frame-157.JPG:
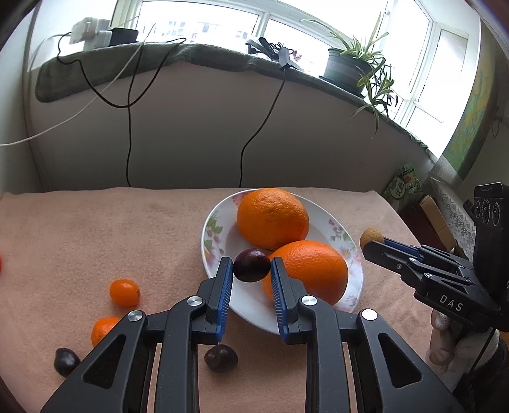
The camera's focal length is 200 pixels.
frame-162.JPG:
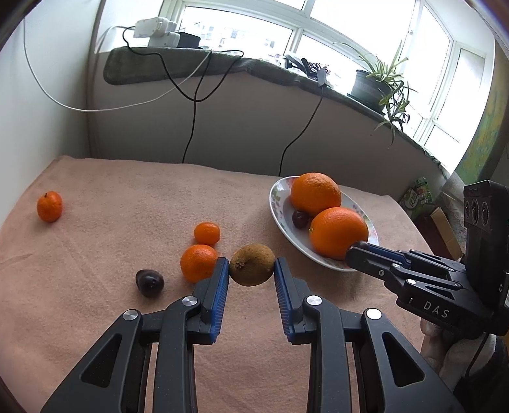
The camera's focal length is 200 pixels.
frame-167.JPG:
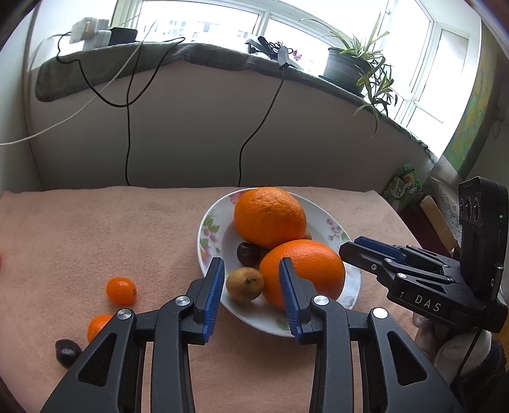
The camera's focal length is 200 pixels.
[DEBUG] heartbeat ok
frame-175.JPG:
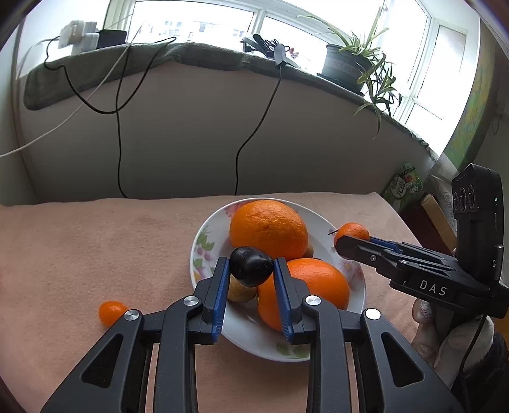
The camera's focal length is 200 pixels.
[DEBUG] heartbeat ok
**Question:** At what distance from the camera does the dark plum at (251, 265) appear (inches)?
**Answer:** The z-distance from the camera to the dark plum at (251, 265) is 4.3 in.

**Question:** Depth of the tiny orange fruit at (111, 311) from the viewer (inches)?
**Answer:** The z-distance from the camera to the tiny orange fruit at (111, 311) is 4.3 in.

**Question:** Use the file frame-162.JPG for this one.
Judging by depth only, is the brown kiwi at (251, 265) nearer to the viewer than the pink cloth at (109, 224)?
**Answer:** Yes.

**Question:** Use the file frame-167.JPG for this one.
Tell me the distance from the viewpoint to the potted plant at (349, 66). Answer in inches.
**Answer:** The estimated depth of the potted plant at (349, 66) from the camera is 15.2 in.

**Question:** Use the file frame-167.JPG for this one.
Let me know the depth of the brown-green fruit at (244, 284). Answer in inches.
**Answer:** The brown-green fruit at (244, 284) is at a depth of 5.1 in.

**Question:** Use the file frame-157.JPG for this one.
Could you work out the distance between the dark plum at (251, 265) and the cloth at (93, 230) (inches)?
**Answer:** The direct distance between the dark plum at (251, 265) and the cloth at (93, 230) works out to 7.3 in.

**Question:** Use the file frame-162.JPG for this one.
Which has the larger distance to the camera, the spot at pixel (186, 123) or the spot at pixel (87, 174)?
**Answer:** Measured from the camera, the farther of the spot at pixel (186, 123) and the spot at pixel (87, 174) is the spot at pixel (186, 123).

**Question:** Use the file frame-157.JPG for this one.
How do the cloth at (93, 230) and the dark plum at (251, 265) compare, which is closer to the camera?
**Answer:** Weighing the cloth at (93, 230) against the dark plum at (251, 265) for camera distance, the nearer is the dark plum.

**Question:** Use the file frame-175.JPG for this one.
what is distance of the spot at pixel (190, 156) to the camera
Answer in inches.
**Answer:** The spot at pixel (190, 156) has a depth from the camera of 14.0 in.

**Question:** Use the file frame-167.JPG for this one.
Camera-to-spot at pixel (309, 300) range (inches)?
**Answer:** The camera sees the spot at pixel (309, 300) at a depth of 3.1 in.

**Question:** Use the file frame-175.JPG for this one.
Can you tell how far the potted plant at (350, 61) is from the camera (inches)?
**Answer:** The camera's distance to the potted plant at (350, 61) comes out to 14.2 in.

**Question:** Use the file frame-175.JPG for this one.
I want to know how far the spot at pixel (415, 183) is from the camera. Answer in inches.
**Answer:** The spot at pixel (415, 183) sits 24.0 in from the camera.

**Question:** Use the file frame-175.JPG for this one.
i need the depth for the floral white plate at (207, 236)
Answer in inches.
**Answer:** The depth of the floral white plate at (207, 236) is 7.1 in.

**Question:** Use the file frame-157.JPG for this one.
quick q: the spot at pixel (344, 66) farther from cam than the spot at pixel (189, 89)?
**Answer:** Yes.

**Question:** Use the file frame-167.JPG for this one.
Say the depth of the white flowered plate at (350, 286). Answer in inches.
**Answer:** The photo places the white flowered plate at (350, 286) at a depth of 7.0 in.

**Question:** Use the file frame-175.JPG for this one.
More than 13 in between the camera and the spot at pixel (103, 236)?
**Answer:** No.

